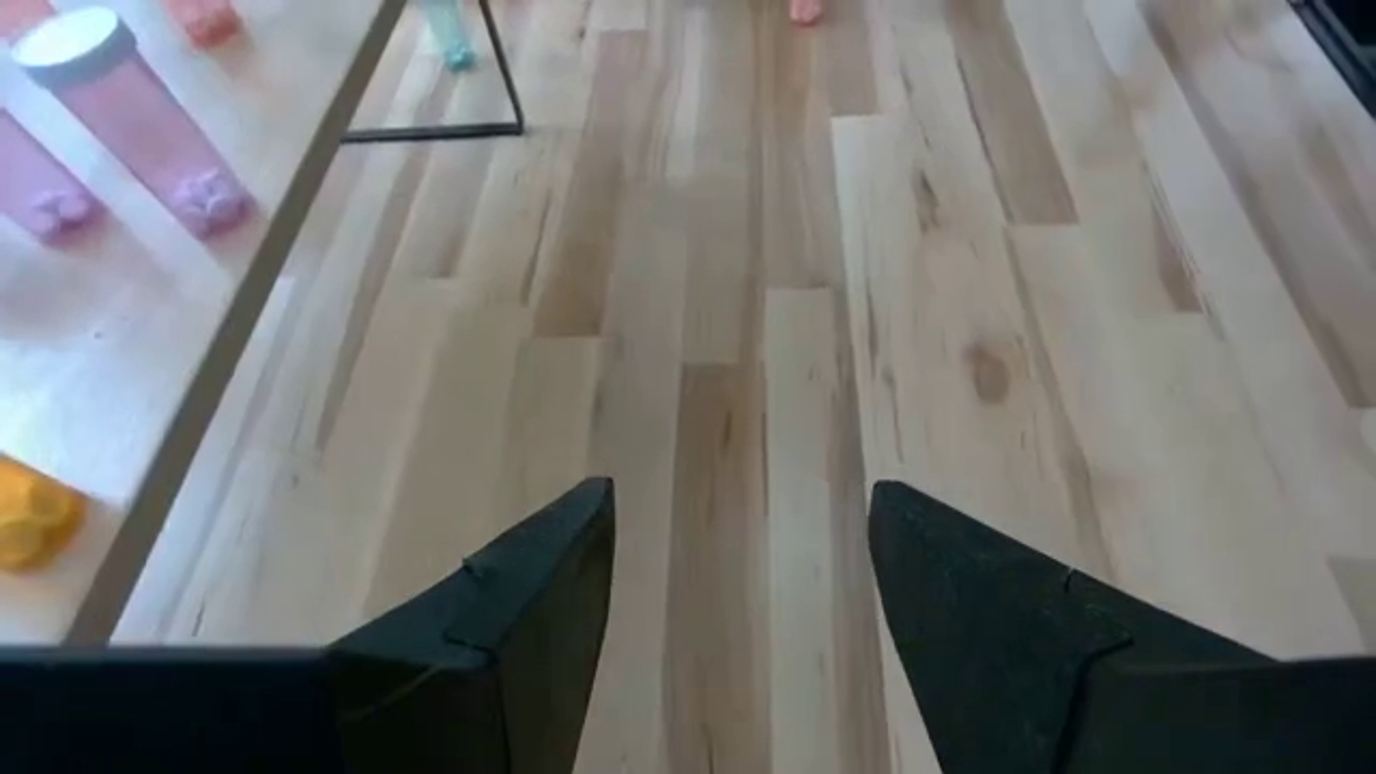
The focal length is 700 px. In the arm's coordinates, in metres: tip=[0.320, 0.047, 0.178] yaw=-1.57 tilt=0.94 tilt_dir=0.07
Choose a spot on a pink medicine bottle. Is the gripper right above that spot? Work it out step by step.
Pink medicine bottle: at (78, 56)
Going straight down, the gripper lands at: (770, 719)
Error right in the picture ≈ -0.166 m
Error up in the picture ≈ 0.126 m
Picture right, in the arm's axes = (cos(yaw), sin(yaw)) = (cos(-1.57), sin(-1.57)) = (0.001, -1.000)
Picture up, in the arm's axes = (-sin(yaw), cos(yaw)) = (1.000, 0.001)
Move = error right × picture right + error up × picture up = -0.166 × (0.001, -1.000) + 0.126 × (1.000, 0.001) = (0.126, 0.166) m
Target = tip + move = (0.320, 0.047) + (0.126, 0.166) = (0.446, 0.213) m
Length of the move = √(0.126² + 0.166²) = 0.208 m
Lined up (within 0.02 m)? 0.208 ≥ 0.02, so no
